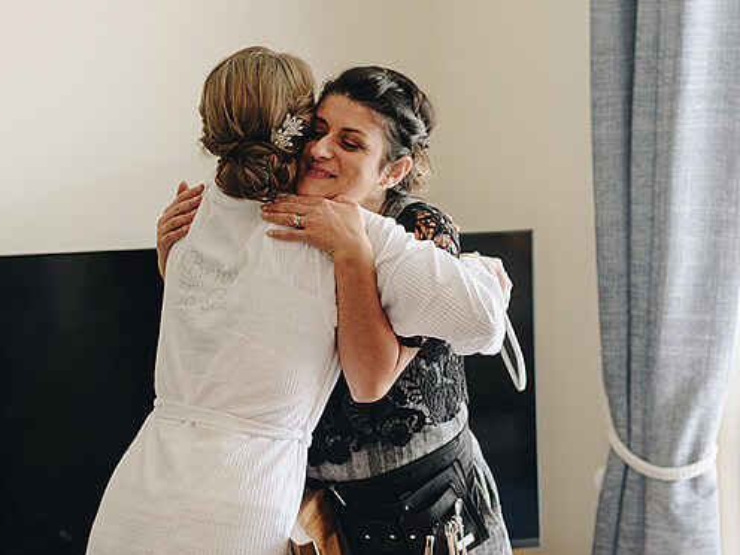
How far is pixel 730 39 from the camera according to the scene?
2734 mm

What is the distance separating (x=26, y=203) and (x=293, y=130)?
40.6 inches

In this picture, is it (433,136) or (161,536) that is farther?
(433,136)

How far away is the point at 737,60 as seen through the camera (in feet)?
8.98

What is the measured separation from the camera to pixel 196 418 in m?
1.97

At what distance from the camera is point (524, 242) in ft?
10.0

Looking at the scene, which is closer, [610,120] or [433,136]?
[610,120]

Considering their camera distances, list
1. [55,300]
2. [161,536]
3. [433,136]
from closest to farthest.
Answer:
[161,536], [55,300], [433,136]

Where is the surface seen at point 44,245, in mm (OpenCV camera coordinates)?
(-662, -65, 2907)

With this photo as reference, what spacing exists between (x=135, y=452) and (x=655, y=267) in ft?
4.04

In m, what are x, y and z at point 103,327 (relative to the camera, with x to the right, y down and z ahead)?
(-0.51, 0.10, 2.73)

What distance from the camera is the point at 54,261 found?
2.69m

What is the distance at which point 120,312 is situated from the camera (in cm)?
275

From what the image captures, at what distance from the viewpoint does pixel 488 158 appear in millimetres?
3439

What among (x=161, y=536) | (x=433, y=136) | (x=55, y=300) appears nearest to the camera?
(x=161, y=536)

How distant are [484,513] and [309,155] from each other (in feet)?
2.05

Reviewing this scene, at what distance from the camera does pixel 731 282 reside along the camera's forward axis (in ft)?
9.05

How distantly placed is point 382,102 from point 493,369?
3.76 feet

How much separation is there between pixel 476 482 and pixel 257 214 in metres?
0.56

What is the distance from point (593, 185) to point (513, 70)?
43 cm

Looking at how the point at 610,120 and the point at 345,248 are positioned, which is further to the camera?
the point at 610,120

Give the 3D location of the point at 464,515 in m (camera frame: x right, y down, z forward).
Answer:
(0.15, 0.37, 2.17)

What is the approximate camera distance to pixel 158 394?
2.08 m
